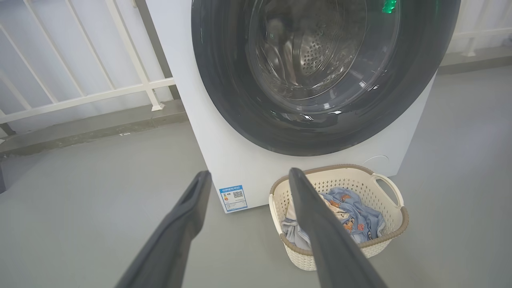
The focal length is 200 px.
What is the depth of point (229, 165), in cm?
49.4
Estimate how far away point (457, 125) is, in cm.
82.7
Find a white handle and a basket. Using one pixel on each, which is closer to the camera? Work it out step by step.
White handle: pixel (271, 196), depth ≈ 48.7 cm
Basket: pixel (349, 176), depth ≈ 55.6 cm
Compare the depths: 48.7 < 55.6
Closer: white handle
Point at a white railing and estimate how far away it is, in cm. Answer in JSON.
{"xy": [146, 86], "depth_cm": 107.3}
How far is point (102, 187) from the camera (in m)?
0.793
